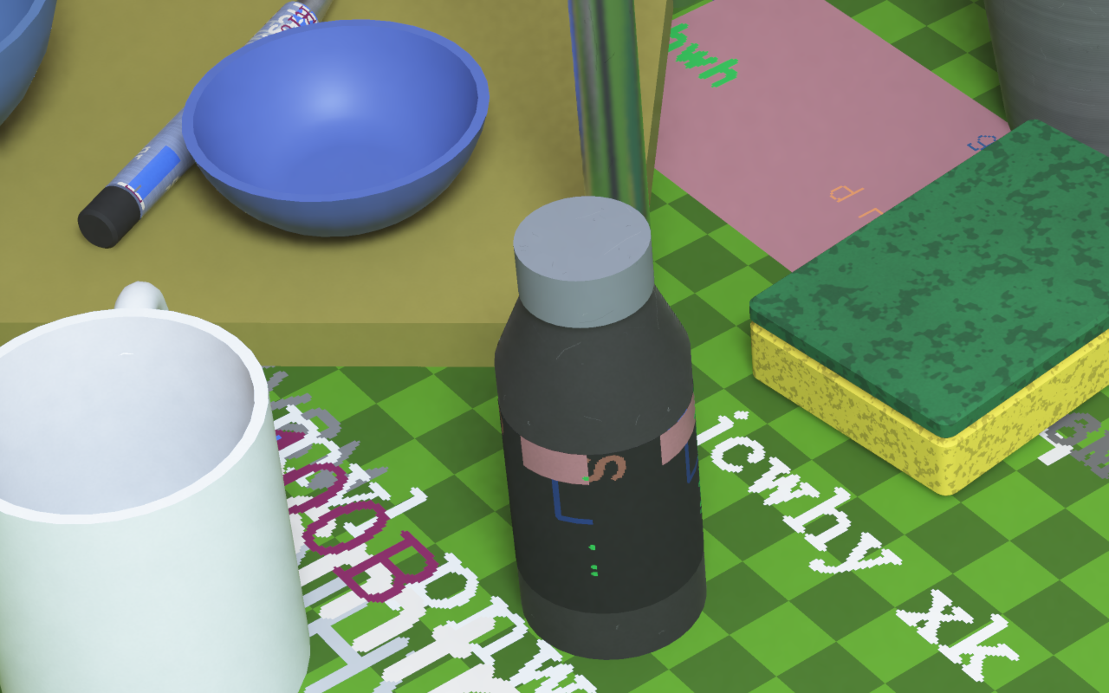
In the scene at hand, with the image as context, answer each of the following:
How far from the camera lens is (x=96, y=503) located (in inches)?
32.78

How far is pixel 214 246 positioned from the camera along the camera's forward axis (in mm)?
922

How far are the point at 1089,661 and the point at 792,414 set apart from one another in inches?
4.39

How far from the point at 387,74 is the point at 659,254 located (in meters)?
0.09

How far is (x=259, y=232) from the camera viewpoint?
92.5 cm

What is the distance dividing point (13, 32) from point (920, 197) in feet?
0.79

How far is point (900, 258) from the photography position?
2.881 feet

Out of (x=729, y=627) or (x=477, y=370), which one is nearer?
(x=729, y=627)

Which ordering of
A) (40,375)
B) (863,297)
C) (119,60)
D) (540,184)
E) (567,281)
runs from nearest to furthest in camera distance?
(567,281)
(40,375)
(863,297)
(540,184)
(119,60)

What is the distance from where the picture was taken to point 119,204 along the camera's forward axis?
92.0 centimetres

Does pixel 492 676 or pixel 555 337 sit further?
pixel 492 676

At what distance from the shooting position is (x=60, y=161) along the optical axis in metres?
0.96

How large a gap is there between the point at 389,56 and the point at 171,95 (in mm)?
69

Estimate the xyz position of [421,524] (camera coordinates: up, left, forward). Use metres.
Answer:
(-0.043, 0.032, 0.854)

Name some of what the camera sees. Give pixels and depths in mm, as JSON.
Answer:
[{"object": "bowl", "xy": [337, 124], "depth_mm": 950}, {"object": "mug", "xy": [160, 562], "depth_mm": 757}]

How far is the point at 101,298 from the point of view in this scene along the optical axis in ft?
2.98

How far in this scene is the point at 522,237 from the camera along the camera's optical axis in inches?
30.04

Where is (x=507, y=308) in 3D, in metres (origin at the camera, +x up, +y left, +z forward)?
(0.010, 0.012, 0.892)
